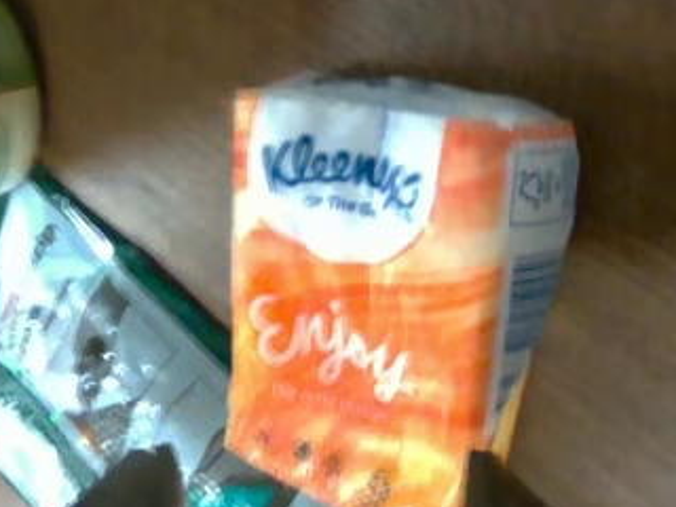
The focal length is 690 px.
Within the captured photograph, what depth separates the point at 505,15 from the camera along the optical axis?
0.366ft

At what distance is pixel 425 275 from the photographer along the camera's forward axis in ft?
0.334

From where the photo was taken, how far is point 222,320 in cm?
17.1

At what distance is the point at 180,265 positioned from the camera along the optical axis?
17.5 cm

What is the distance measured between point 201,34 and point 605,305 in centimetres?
10.0

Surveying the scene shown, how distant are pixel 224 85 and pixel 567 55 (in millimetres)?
74

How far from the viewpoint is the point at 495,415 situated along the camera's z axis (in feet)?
0.357

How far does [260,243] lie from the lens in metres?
0.118

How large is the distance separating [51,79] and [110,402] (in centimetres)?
9.1

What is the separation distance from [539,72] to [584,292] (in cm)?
3.7

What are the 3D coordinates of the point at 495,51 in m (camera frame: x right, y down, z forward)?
(0.026, -0.033, 0.114)

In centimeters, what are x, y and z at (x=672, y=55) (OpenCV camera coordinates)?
(4.8, -2.8, 10.0)

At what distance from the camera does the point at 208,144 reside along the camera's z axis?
0.158 metres

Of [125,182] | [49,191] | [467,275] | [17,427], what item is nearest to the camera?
[467,275]

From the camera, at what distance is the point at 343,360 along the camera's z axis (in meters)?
0.113

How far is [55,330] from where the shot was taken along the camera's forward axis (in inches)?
7.72

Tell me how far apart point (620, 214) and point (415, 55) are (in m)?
0.044

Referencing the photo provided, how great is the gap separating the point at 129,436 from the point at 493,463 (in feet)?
0.387

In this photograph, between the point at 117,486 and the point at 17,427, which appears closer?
the point at 117,486

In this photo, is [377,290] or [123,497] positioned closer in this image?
[123,497]

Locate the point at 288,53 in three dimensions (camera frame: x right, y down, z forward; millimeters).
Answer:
(-10, -40, 138)

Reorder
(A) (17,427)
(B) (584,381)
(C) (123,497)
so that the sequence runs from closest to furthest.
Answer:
(C) (123,497) → (B) (584,381) → (A) (17,427)
